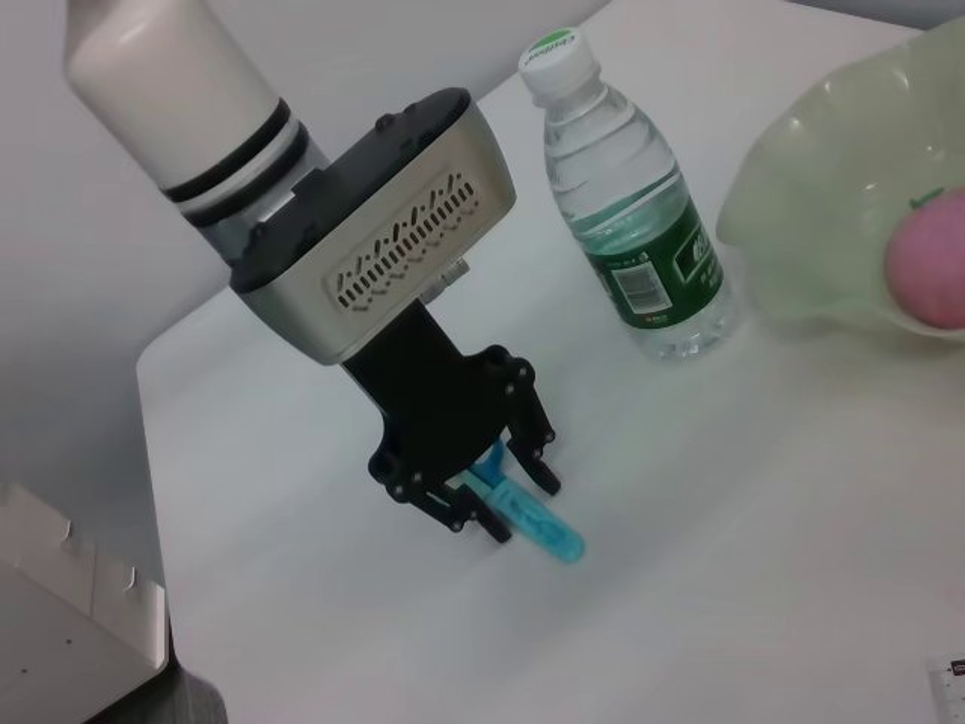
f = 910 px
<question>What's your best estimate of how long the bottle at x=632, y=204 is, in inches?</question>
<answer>7.0</answer>
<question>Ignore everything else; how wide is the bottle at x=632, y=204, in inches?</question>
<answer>2.3</answer>
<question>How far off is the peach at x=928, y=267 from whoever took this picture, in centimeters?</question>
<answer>38.8</answer>
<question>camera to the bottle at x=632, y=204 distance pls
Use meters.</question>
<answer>0.425</answer>
